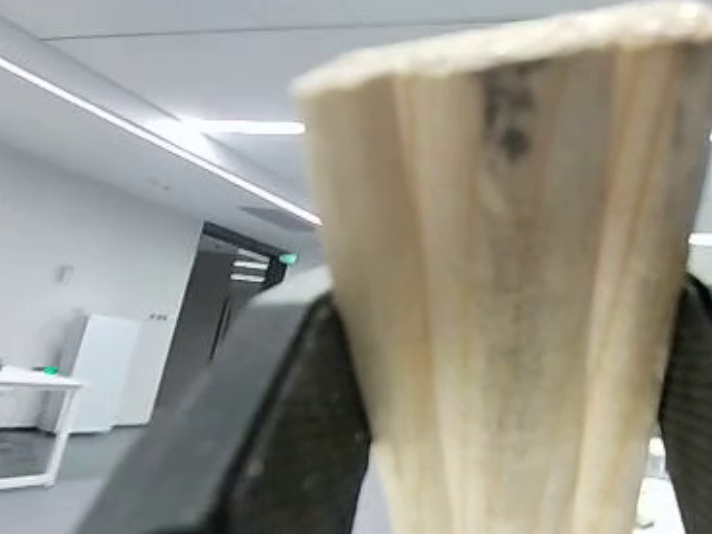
Prompt: I'm checking: the wooden leg @ (511, 162) further than 12 centimetres from the camera? Yes or no?
Response: No

Prompt: depth from camera for the spot at pixel (385, 383)
In cm, please.
Response: Approx. 7.8 centimetres

Prompt: depth of the spot at pixel (297, 468)
In cm, please.
Response: Approx. 6.8 centimetres

Prompt: Where along the depth axis is the spot at pixel (130, 521), counting from the camera, in cm?
Response: Approx. 5.7 centimetres

Prompt: How far does the camera sit from the spot at pixel (612, 267), in cm?
Response: Approx. 6.2 centimetres

Prompt: What's the range from the camera to the spot at pixel (561, 404), in cm?
Response: Approx. 7.3 centimetres

